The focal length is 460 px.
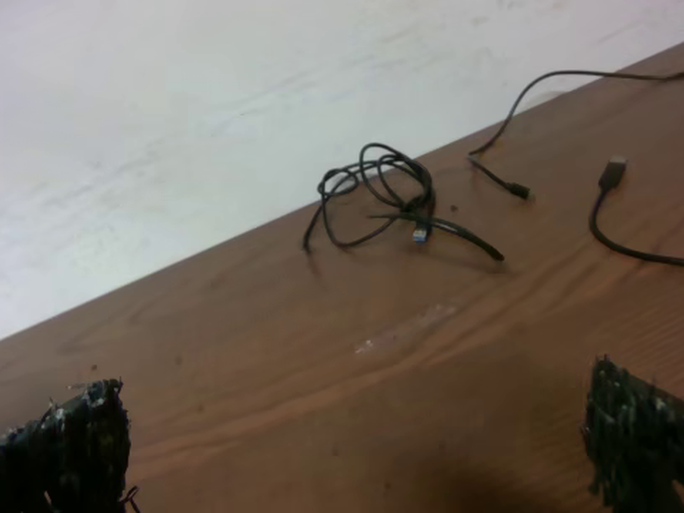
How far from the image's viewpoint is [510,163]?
508 millimetres

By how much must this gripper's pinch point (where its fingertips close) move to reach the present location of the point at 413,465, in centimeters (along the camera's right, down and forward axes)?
(4.1, 8.6, 17.1)

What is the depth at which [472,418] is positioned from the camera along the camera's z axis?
27.5cm

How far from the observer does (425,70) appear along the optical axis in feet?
1.855

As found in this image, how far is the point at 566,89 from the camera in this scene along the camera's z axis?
1.977 ft

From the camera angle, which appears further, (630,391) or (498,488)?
(498,488)

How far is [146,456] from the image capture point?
1.158 ft

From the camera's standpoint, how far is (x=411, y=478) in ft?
0.853

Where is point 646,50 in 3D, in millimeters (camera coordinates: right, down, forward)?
(397, -269, 594)

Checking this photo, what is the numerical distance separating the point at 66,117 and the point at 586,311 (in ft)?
1.842

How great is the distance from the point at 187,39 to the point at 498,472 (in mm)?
511

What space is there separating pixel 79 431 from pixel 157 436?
1.064ft

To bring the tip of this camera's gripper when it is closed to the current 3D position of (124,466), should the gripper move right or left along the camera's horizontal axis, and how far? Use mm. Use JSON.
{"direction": "left", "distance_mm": 46}

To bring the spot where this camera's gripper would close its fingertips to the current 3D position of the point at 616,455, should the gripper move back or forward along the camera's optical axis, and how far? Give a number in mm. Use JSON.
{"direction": "back", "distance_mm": 19}

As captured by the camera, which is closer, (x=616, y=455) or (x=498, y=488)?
(x=616, y=455)

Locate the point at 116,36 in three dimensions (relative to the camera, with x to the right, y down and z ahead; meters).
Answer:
(-0.244, -0.238, 0.496)

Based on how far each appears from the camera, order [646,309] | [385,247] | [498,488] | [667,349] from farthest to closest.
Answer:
[385,247]
[646,309]
[667,349]
[498,488]

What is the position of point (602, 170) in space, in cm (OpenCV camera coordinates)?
(24.5, -8.1, 43.2)

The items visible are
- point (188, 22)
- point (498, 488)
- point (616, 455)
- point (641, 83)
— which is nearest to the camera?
point (616, 455)

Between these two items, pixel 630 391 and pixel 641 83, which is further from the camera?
pixel 641 83

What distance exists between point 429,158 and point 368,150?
8.0 cm

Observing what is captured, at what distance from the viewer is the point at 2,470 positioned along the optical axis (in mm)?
66

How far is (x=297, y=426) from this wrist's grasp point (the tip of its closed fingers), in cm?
24.3

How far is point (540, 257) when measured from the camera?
36.7 cm

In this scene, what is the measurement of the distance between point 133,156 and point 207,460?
0.385 metres

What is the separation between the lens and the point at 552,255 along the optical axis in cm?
36.4

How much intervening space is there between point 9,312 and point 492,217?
2.093ft
